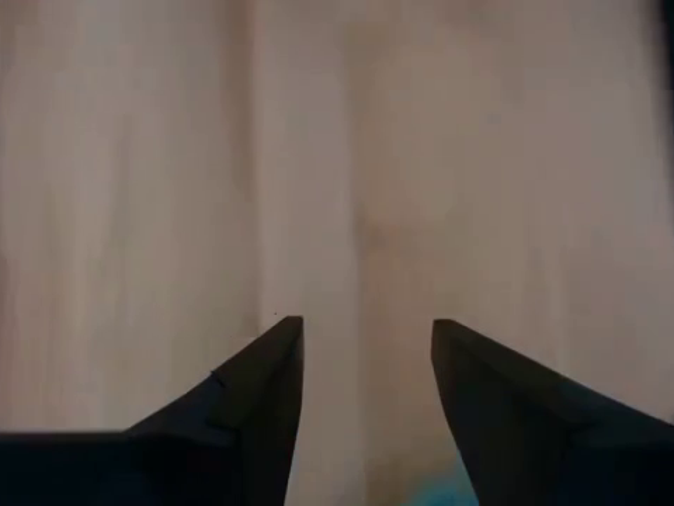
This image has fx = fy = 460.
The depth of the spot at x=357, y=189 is 0.22 meters.
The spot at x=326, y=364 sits 0.21 meters from the camera.
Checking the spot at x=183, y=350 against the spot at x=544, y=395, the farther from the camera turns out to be the spot at x=183, y=350.
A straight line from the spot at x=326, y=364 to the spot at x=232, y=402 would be 0.15 meters long.
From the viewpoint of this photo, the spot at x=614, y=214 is 0.21 meters away.
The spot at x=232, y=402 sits 0.06 meters from the camera.
